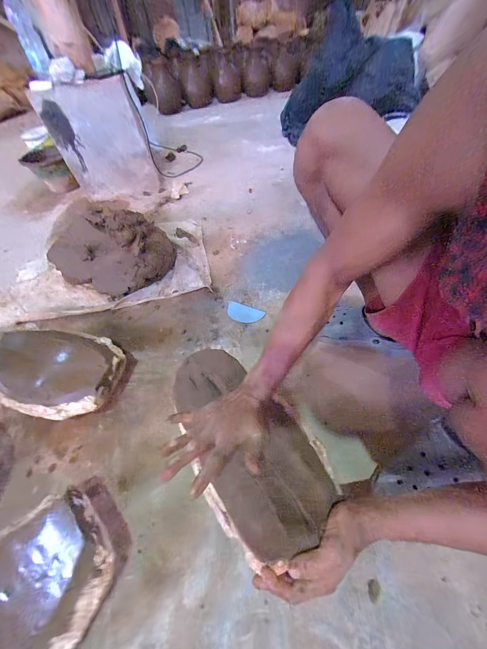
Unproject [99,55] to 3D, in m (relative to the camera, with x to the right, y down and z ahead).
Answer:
(-0.704, -1.314, 1.179)

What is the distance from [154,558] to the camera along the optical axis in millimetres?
402

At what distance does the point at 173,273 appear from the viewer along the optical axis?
82.5cm

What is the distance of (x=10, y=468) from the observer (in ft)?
1.661

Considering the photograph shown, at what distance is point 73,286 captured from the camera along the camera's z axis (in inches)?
33.06

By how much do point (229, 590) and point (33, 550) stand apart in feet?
0.974

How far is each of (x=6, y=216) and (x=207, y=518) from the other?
1691 millimetres

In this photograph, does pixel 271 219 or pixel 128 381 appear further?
pixel 271 219

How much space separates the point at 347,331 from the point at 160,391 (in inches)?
18.43

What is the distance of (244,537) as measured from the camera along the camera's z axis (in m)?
0.346

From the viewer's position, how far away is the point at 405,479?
398 mm

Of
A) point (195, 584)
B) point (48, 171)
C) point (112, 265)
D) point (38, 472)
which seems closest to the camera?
point (195, 584)

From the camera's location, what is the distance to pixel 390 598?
362 mm

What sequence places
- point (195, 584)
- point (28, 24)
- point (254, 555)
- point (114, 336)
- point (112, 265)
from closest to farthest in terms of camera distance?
point (254, 555) → point (195, 584) → point (114, 336) → point (112, 265) → point (28, 24)

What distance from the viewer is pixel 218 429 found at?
365 millimetres

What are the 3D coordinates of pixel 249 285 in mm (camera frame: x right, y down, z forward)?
(20, -126, 773)

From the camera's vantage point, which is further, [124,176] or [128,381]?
[124,176]

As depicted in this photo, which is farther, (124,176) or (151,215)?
(124,176)

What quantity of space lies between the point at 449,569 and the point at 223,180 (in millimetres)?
1518

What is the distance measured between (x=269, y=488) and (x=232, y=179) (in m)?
1.391

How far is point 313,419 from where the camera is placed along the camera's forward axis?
0.520 meters

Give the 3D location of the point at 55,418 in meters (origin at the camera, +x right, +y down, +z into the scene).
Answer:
(-0.398, 0.198, 0.510)

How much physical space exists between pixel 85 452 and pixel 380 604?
57.7cm
